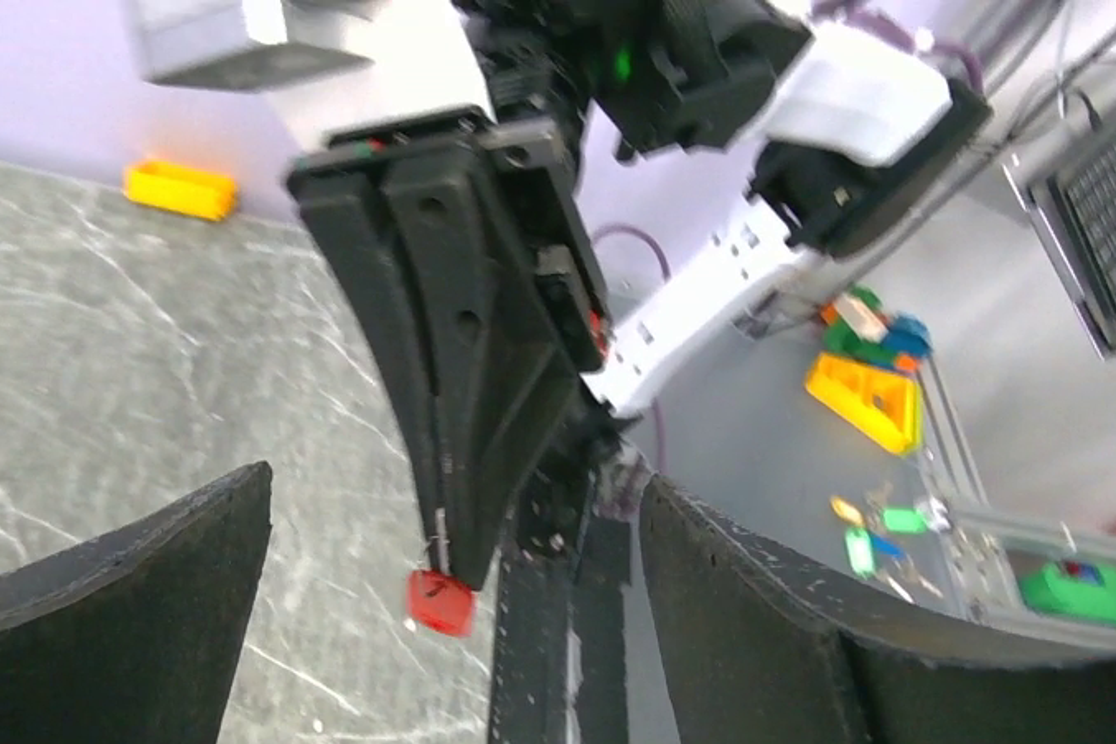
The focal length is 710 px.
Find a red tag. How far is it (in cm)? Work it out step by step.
Position in the image: (440, 602)
Endpoints: (406, 591), (472, 613)
Apparent size = √((472 − 406)² + (613 − 591)²) = 70 px
Physical size ≈ 2.2 cm
Distance from the camera = focal length × physical size ÷ apparent size = 710 × 2.2 ÷ 70 = 22.3 cm
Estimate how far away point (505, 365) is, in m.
0.216
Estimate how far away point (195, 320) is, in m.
0.721
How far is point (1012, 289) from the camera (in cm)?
102.6
